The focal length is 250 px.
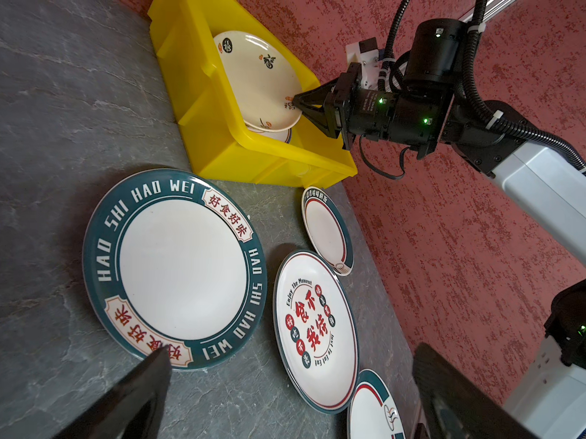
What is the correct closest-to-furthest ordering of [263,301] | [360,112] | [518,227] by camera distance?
[263,301] → [360,112] → [518,227]

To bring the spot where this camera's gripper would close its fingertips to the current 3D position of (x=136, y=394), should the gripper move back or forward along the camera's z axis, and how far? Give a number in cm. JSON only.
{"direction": "back", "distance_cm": 2.1}

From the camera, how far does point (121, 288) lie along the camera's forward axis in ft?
0.63

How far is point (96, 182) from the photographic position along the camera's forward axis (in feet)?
0.70

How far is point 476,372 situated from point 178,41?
909 millimetres

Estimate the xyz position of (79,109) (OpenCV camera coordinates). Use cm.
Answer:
(-19.8, -9.5, 22.6)

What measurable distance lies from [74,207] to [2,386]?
112 mm

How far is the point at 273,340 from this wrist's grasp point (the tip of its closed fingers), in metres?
0.23

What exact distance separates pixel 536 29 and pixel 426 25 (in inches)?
22.00

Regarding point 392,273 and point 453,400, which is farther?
point 392,273

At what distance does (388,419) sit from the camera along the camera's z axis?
424 mm

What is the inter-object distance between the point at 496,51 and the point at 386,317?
681mm

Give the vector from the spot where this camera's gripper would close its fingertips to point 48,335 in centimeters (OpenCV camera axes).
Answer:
(-15.7, 2.0, 6.2)

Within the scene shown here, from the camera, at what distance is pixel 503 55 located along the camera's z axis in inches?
23.92

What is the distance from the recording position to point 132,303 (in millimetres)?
194

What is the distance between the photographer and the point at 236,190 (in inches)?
13.99

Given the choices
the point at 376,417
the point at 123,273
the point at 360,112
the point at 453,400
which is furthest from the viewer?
the point at 376,417

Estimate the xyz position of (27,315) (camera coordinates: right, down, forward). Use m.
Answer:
(-0.167, 0.056, 0.154)

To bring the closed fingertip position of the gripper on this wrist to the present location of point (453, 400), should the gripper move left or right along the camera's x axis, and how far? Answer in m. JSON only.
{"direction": "right", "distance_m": 0.047}

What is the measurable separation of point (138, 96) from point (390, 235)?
0.69 m

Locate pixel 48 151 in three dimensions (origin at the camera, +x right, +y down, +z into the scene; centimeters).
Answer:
(-19.5, -5.1, 19.6)

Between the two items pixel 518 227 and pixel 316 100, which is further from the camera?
pixel 518 227

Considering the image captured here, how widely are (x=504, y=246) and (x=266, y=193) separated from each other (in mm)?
611

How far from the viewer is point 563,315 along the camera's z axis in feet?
0.93

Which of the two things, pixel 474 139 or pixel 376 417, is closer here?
pixel 474 139

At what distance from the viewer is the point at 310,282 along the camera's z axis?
15.84 inches

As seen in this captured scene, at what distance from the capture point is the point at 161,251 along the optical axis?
23.0 centimetres
